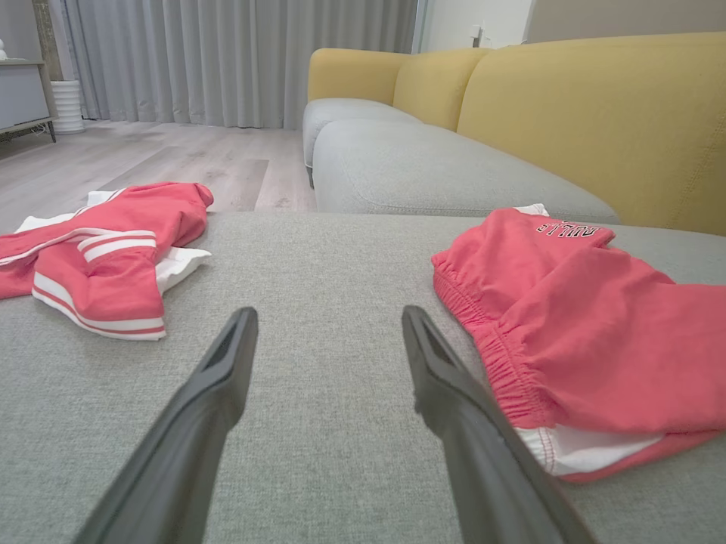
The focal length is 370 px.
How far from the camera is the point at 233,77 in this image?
331.3cm

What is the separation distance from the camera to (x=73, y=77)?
301.8cm

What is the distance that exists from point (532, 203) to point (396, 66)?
7.715 ft

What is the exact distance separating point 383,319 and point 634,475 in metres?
0.163

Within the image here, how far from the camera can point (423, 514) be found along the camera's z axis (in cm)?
16.3

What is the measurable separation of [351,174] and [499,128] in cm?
78.3

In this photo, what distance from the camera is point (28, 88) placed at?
203.9 centimetres

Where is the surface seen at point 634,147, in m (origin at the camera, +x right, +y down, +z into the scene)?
(0.569, -0.261, 0.822)

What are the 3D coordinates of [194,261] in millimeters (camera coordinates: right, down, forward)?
(-140, -9, 296)

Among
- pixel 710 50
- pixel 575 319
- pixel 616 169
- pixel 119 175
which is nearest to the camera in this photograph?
pixel 575 319

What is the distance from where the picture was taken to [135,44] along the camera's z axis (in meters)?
3.075

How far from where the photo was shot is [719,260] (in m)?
0.456

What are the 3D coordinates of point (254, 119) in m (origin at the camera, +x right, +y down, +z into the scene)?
(-1.036, -1.459, 3.505)

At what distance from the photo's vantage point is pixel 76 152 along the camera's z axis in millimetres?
2150

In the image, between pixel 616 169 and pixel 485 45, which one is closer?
pixel 616 169

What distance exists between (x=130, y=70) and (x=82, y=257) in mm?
3911

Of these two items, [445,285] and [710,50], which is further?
[710,50]

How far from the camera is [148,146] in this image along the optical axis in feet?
8.044

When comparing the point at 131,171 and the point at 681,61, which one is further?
the point at 131,171

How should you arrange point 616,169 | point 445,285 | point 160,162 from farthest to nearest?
point 160,162 > point 616,169 > point 445,285

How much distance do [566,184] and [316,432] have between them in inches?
34.48

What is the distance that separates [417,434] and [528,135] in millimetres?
1209

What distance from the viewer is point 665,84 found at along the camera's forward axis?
2.502 ft
